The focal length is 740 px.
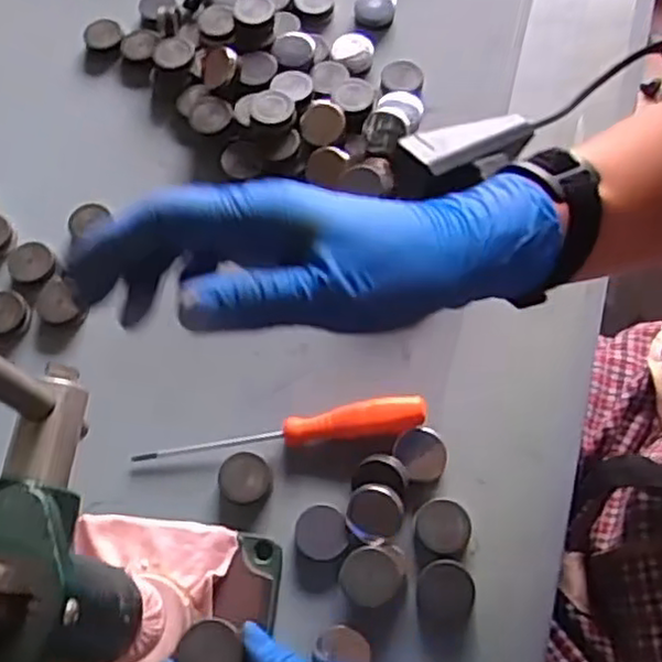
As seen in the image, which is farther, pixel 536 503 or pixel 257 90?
pixel 257 90

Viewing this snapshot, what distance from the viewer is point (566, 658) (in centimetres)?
47.3

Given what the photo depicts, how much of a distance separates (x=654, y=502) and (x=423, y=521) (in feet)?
0.47

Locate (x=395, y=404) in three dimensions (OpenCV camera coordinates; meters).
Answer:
(0.041, 0.047, 0.471)

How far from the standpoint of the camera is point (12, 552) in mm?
249

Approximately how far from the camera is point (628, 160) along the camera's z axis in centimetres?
34.4

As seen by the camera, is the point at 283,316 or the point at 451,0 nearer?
the point at 283,316

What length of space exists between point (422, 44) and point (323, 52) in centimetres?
8.2

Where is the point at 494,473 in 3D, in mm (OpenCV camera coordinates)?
(103, 90, 469)

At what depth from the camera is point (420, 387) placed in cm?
47.3

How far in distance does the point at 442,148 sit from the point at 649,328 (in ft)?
1.01

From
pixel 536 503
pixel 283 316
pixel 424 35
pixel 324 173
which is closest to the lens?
pixel 283 316

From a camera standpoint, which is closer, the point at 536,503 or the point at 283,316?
the point at 283,316

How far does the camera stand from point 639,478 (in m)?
0.45

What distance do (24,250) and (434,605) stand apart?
1.213 feet

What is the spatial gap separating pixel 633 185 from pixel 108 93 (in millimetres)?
448

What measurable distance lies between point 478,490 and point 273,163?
27.8 centimetres

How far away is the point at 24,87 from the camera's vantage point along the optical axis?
617 mm

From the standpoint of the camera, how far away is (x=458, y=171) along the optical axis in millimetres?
355

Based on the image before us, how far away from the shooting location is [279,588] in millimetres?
437

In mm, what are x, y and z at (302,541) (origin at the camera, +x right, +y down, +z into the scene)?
(-17, 128, 449)

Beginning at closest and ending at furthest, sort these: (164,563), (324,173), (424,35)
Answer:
1. (164,563)
2. (324,173)
3. (424,35)

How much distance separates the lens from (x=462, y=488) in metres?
0.47
